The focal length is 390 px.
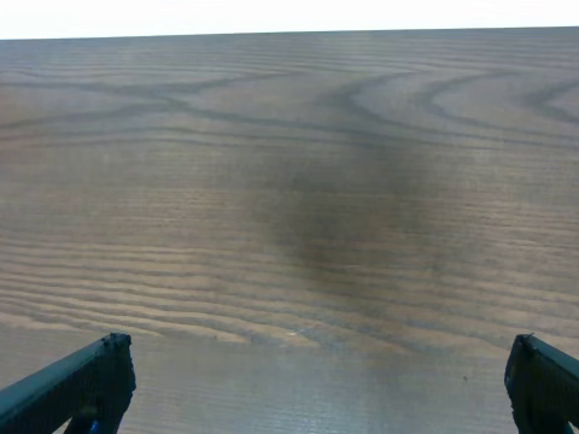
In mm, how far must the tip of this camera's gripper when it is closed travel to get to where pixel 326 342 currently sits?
242

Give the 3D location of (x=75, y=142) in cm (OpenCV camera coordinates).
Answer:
(-23.9, -8.3, 45.1)

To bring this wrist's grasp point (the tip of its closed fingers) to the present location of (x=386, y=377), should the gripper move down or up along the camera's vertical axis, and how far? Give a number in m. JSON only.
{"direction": "down", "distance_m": 0.095}

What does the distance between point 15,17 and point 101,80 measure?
14.7 centimetres

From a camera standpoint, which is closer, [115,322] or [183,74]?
[115,322]

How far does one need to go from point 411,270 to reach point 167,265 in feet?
0.738

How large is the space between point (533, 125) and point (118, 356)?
415 mm

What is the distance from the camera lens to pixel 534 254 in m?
0.325

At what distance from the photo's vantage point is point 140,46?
0.496m

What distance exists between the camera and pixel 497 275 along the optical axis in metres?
0.323

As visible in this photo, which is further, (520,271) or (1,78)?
(1,78)

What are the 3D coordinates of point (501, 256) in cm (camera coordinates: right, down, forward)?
(18.5, 3.4, 32.9)

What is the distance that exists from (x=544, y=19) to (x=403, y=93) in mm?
176

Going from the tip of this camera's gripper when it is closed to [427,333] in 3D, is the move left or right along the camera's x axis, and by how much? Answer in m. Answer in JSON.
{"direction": "right", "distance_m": 0.109}

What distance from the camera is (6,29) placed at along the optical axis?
1.727ft

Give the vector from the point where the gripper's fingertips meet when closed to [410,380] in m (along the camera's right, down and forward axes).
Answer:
(0.091, 0.096, 0.209)

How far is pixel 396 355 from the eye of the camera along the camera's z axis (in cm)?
31.2

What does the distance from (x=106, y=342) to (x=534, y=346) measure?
0.094 metres

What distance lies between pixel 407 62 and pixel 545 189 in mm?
198

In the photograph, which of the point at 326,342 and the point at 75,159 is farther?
the point at 75,159

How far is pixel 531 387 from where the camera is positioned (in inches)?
3.06

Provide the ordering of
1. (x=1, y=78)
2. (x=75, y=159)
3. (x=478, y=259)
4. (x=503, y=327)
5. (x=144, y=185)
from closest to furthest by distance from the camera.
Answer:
(x=503, y=327) < (x=478, y=259) < (x=144, y=185) < (x=75, y=159) < (x=1, y=78)

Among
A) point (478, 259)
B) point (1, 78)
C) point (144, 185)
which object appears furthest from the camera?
point (1, 78)

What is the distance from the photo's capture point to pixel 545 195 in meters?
0.343

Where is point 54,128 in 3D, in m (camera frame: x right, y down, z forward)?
(-0.269, -0.102, 0.465)

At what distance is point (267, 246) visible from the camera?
0.367 metres

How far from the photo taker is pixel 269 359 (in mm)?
327
